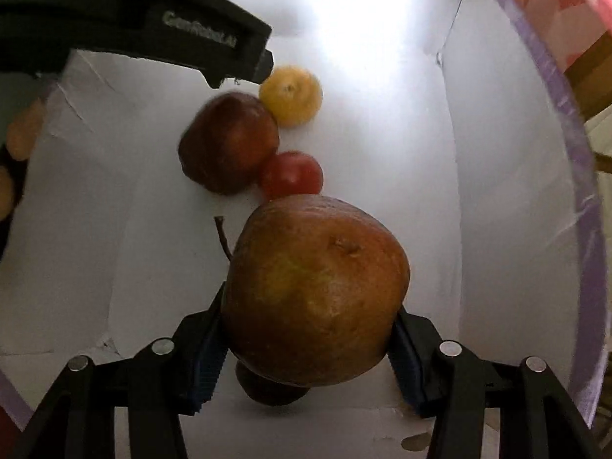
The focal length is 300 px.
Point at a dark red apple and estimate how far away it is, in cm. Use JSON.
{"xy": [229, 147], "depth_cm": 16.3}
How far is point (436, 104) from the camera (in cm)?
22.6
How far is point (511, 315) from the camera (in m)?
0.121
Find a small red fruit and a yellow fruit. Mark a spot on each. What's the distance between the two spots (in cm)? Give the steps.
Small red fruit: pixel (293, 175), depth ≈ 17.4 cm
Yellow fruit: pixel (290, 97), depth ≈ 18.4 cm
Offset in the image plane ≈ 5.3 cm
Depth offset = 18.4 − 17.4 = 1.0 cm
Distance = √(offset in the image plane² + depth offset²) = √(5.3² + 1.0²) = 5.4 cm
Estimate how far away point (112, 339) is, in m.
0.171
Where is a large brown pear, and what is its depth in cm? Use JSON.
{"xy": [313, 295], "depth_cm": 7.8}
